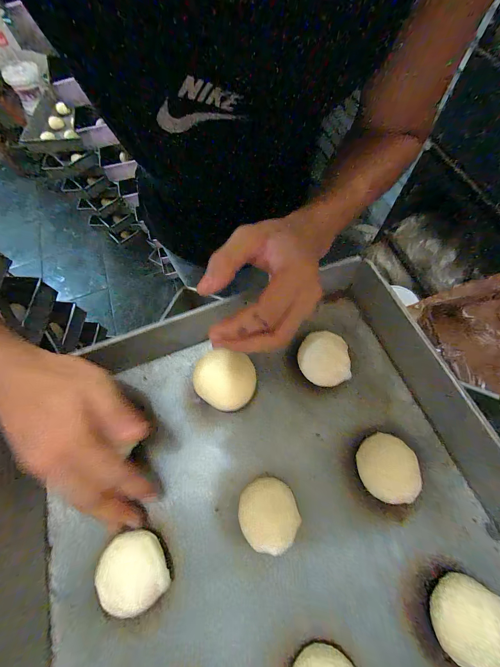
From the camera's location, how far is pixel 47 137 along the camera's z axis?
1285 millimetres

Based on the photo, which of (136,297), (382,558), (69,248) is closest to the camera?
(382,558)

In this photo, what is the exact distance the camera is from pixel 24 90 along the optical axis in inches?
68.31

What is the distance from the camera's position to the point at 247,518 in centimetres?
23.1

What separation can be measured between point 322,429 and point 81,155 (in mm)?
1699

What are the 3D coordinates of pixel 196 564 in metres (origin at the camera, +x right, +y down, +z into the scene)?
(-0.049, 0.214, 0.235)

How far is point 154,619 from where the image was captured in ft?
0.710

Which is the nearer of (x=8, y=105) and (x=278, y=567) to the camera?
(x=278, y=567)

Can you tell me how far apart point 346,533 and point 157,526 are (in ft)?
0.595

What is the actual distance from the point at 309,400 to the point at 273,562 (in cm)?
15.3

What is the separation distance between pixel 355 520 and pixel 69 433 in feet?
0.876

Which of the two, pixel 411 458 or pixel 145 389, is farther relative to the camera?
pixel 145 389

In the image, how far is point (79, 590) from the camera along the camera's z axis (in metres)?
0.228

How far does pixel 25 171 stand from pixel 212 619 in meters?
2.679

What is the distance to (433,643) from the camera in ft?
0.665

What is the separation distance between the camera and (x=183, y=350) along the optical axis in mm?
314

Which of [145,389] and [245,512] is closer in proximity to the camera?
[245,512]

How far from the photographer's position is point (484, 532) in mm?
230

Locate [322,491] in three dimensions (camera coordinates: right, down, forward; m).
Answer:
(0.073, 0.159, 0.256)

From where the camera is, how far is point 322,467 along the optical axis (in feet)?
0.864

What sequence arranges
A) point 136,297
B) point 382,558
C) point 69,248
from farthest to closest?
point 69,248
point 136,297
point 382,558

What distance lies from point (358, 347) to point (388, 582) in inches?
8.62

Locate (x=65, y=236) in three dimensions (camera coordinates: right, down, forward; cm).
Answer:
(-141.1, -73.9, 194.5)
